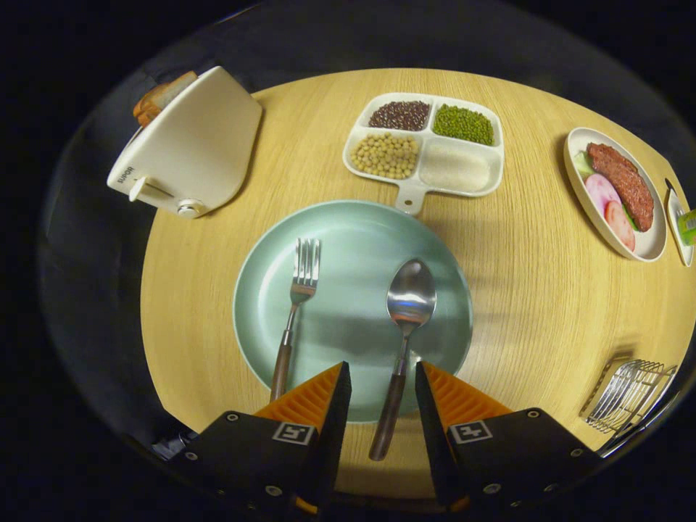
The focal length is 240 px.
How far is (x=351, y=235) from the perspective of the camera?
22.1 cm

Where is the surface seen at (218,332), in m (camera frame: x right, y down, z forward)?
(-0.171, 0.101, 0.263)

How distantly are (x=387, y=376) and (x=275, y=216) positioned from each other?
0.753 feet

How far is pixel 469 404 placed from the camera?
0.250 ft

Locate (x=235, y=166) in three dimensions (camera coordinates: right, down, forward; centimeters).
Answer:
(-14.9, -13.8, 25.8)

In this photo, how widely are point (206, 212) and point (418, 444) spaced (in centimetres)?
41.3

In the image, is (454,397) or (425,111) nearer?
(454,397)

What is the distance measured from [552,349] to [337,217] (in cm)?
26.3

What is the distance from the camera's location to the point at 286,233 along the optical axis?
225 mm

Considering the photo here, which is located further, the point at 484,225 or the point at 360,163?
the point at 360,163

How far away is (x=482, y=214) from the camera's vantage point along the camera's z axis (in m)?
0.20

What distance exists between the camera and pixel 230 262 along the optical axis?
0.905ft

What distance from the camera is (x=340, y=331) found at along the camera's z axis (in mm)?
211

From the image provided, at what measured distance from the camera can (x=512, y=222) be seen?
7.39 inches

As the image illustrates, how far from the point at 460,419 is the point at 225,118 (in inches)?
15.18

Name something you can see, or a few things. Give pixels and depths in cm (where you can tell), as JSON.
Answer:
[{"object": "plate", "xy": [260, 290], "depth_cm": 23.2}, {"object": "tabletop", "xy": [536, 290], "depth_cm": 17.0}, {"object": "wire cutlery holder", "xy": [627, 394]}]

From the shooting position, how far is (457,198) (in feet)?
0.69

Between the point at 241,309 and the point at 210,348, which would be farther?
the point at 210,348
